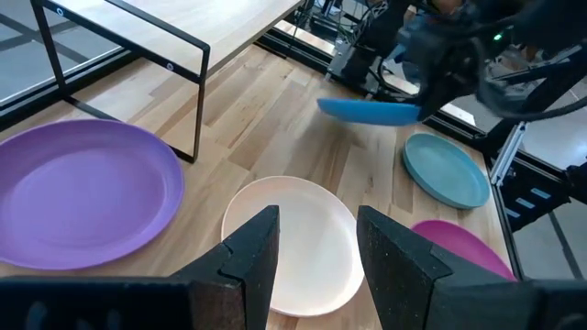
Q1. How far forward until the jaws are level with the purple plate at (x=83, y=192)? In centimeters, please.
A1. 20.6

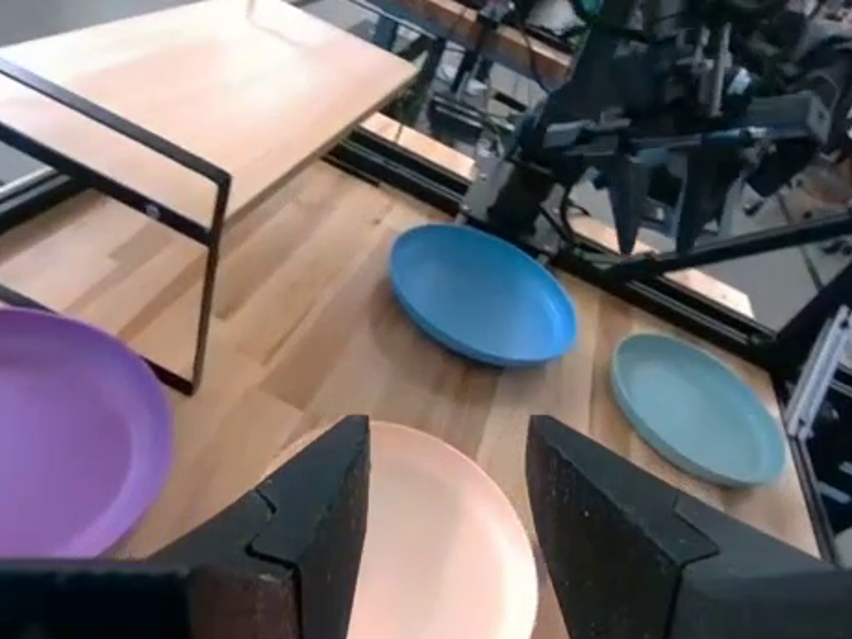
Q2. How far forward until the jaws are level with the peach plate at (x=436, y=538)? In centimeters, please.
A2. 23.6

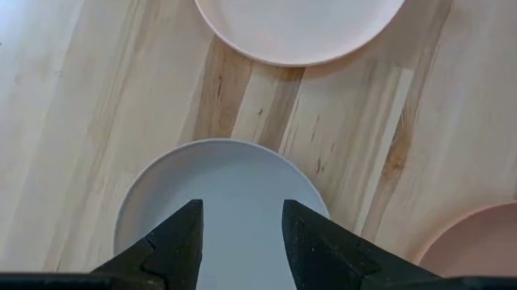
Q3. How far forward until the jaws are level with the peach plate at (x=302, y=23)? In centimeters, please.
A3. 19.8

